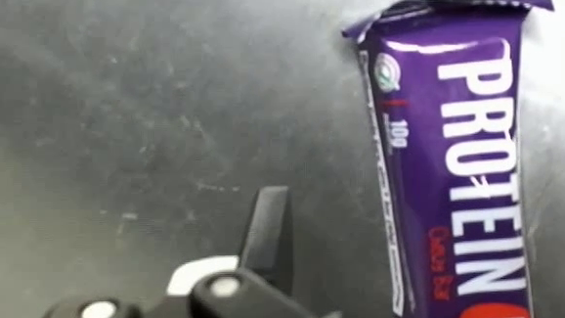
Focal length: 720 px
In camera coordinates, the spot at column 85, row 306 has a depth of 11.2 cm.
The estimated depth of the spot at column 325, row 34 from the camera is 18.4 cm.
Judging by eye, the spot at column 511, row 85 is 17.1 cm from the camera.
